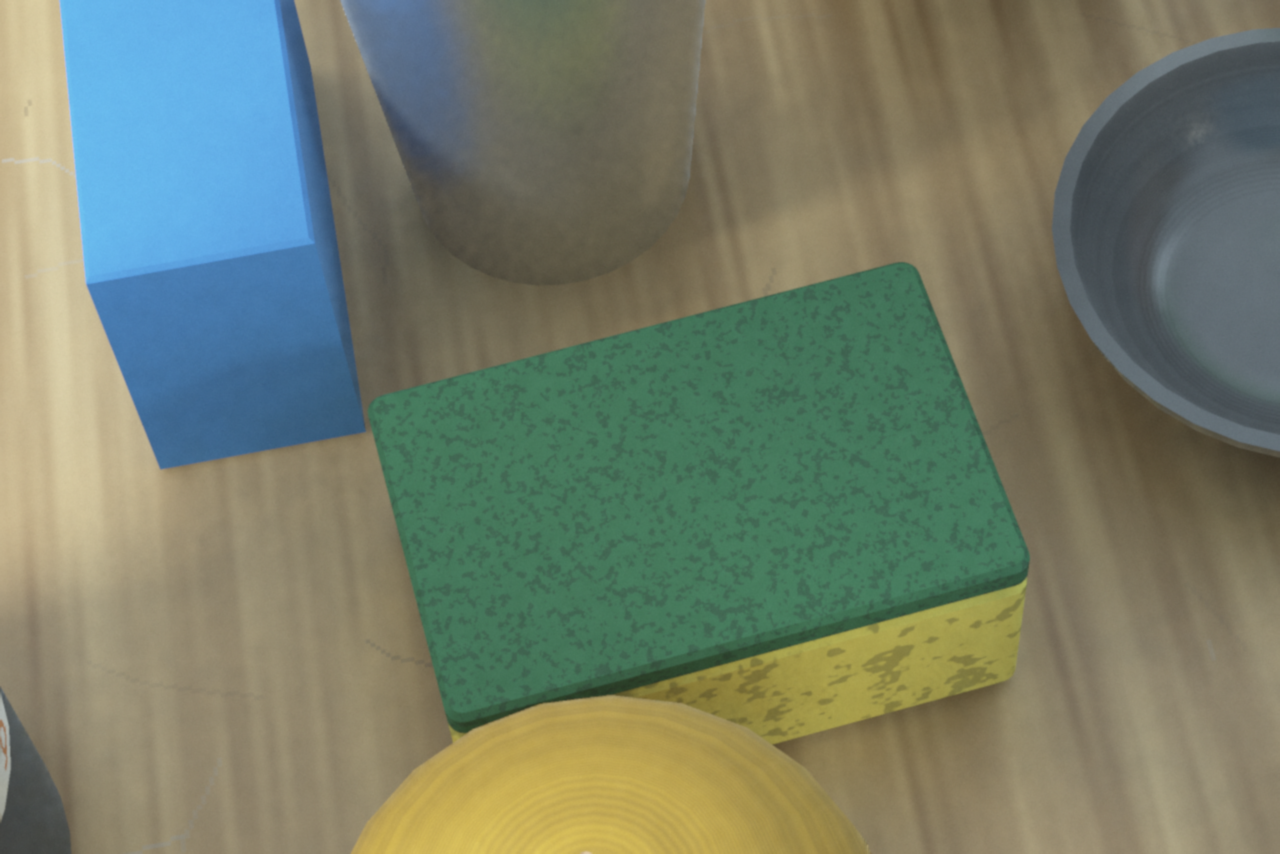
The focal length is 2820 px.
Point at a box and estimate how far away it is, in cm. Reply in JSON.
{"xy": [210, 223], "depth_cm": 43.8}
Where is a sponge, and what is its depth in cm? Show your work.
Location: (713, 517)
Edges: (419, 610), (993, 462)
Apparent size = sqrt((993 - 419)^2 + (610 - 462)^2) = 593 px
Physical size: about 9.0 cm
Distance = focal length * physical size / apparent size = 2820 * 9.0 / 593 = 42.8 cm
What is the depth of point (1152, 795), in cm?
44.3
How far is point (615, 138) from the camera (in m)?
0.46
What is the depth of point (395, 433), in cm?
43.9
